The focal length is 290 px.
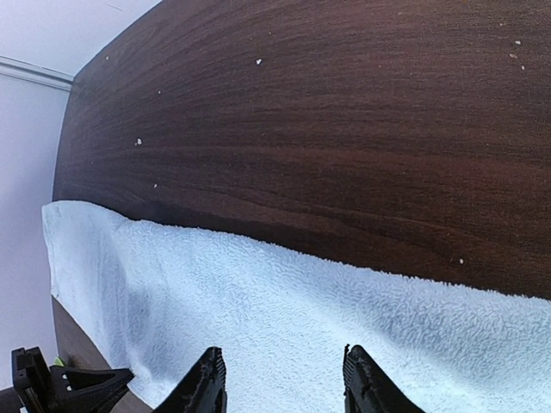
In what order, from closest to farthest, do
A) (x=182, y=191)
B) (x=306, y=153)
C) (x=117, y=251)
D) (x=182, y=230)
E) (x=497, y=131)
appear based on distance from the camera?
(x=497, y=131) → (x=306, y=153) → (x=182, y=230) → (x=182, y=191) → (x=117, y=251)

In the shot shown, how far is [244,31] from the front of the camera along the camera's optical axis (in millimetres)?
175

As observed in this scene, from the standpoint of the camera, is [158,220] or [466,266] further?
[158,220]

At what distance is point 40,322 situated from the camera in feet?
1.412

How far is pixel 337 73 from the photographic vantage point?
136 millimetres

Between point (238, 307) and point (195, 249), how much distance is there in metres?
0.043

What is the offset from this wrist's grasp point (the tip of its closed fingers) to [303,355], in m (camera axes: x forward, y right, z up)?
(0.039, 0.010, -0.020)

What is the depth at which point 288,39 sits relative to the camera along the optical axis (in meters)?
0.154

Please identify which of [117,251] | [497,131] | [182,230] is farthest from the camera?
[117,251]

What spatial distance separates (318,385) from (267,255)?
0.072 m

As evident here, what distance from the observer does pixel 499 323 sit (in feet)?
0.271

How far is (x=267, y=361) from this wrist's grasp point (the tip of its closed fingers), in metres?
0.059

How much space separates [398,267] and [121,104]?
0.303 m

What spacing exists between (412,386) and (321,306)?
5.5cm

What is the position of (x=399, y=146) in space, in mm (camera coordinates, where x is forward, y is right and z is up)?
(117, 52, 25)

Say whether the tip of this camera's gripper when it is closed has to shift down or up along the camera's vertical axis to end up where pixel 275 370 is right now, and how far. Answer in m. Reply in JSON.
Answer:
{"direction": "down", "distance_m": 0.034}

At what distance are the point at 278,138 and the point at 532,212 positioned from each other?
0.127m

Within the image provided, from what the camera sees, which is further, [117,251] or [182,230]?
[117,251]

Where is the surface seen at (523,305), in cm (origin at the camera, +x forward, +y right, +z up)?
(8.0, 9.3, -3.8)

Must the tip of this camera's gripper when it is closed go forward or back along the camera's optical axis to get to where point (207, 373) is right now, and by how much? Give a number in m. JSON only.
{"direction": "back", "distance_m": 0.020}

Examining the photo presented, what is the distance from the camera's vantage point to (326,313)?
0.123 metres

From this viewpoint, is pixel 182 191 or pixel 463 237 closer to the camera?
pixel 463 237

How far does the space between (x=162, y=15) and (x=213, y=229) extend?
246mm

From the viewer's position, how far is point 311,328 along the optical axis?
12.9 centimetres

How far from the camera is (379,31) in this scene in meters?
0.124

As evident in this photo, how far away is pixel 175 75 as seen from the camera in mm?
217

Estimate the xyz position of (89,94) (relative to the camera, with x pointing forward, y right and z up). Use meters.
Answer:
(0.354, -0.288, 0.167)
